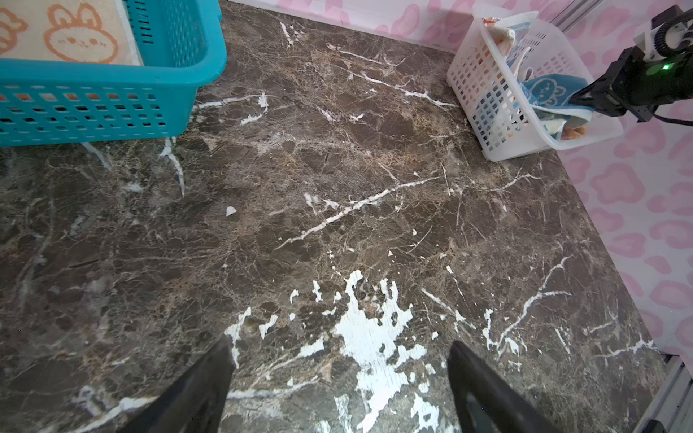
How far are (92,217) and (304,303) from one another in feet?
0.633

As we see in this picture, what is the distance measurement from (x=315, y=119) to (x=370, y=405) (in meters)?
0.312

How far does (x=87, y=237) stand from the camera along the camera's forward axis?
0.195 m

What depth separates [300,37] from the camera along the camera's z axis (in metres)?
0.365

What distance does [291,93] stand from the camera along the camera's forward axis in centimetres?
32.3

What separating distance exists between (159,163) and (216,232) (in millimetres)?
82

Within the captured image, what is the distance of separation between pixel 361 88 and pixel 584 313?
52.6cm

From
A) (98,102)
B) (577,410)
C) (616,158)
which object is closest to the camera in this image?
(98,102)

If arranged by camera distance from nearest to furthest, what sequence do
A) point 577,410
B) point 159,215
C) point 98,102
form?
point 98,102 → point 159,215 → point 577,410

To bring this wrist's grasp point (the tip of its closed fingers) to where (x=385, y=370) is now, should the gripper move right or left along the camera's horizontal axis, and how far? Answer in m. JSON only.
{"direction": "right", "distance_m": 0.052}

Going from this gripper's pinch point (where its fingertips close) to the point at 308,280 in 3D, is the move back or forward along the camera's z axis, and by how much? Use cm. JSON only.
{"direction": "forward", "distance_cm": 15.9}

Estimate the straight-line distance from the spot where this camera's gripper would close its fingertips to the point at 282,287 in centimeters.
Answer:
15.7

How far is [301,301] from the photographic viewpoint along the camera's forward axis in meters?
0.243

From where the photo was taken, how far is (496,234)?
1.297 feet

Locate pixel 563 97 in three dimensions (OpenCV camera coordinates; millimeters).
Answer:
(458, -222, 488)

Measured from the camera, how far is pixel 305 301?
0.245m

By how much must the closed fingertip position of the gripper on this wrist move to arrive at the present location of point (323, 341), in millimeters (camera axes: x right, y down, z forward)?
(-12, 65, 146)

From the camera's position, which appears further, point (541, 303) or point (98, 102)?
point (541, 303)

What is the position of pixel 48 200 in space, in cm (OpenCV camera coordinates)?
(-22.9, -1.2, 19.3)

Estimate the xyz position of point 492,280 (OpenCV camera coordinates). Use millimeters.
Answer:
(231, 90, 359)

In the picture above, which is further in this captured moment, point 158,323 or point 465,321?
point 465,321

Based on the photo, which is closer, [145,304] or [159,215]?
[145,304]

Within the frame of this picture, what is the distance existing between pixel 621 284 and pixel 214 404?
76.9cm

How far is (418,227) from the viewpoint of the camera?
0.335 meters

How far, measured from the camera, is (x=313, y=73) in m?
0.350

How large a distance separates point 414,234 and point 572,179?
0.588m

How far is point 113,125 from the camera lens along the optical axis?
19.9 cm
